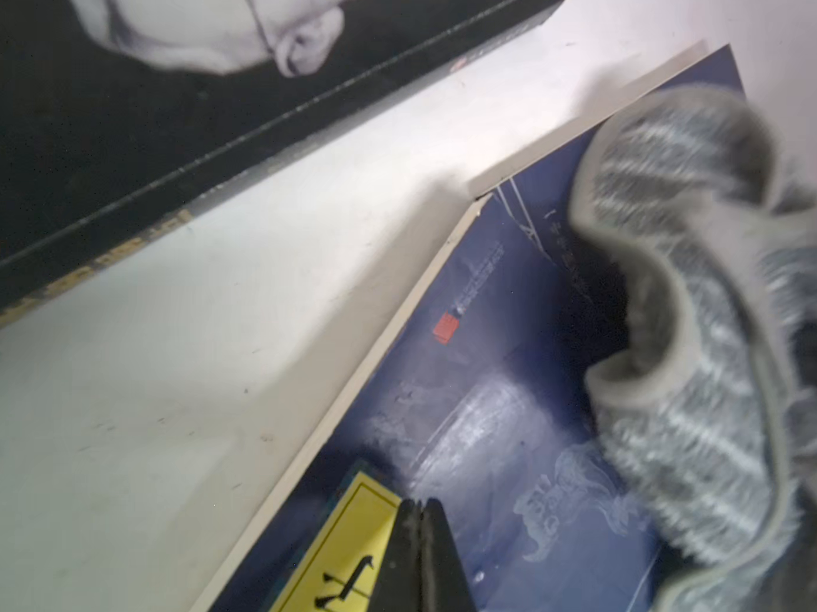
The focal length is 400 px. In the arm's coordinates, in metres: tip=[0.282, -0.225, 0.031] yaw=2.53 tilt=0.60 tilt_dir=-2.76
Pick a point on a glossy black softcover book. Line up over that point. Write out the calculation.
Glossy black softcover book: at (90, 85)
Spot straight below the gripper: (405, 492)
Error right in the picture ≈ -0.072 m
Error up in the picture ≈ 0.092 m
Picture right, in the arm's axes = (cos(yaw), sin(yaw)) = (cos(2.53), sin(2.53)) = (-0.819, 0.574)
Picture up, in the arm's axes = (-sin(yaw), cos(yaw)) = (-0.574, -0.819)
Move = error right · picture right + error up · picture up = -0.072 · (-0.819, 0.574) + 0.092 · (-0.574, -0.819) = (0.006, -0.117) m
Target = tip + move = (0.282, -0.225) + (0.006, -0.117) = (0.288, -0.342) m
Length of the move = √(0.006² + (-0.117)²) = 0.117 m
Lined up before the move (within 0.02 m)? 0.117 ≥ 0.02, so no
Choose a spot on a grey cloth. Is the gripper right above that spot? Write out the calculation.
Grey cloth: at (776, 484)
Spot straight below the gripper: (405, 492)
Error right in the picture ≈ 0.095 m
Error up in the picture ≈ 0.002 m
Picture right, in the arm's axes = (cos(yaw), sin(yaw)) = (cos(2.53), sin(2.53)) = (-0.819, 0.574)
Picture up, in the arm's axes = (-sin(yaw), cos(yaw)) = (-0.574, -0.819)
Move = error right · picture right + error up · picture up = 0.095 · (-0.819, 0.574) + 0.002 · (-0.574, -0.819) = (-0.079, 0.053) m
Target = tip + move = (0.282, -0.225) + (-0.079, 0.053) = (0.203, -0.172) m
Length of the move = √((-0.079)² + 0.053²) = 0.095 m
Lined up (within 0.02 m)? 0.095 ≥ 0.02, so no
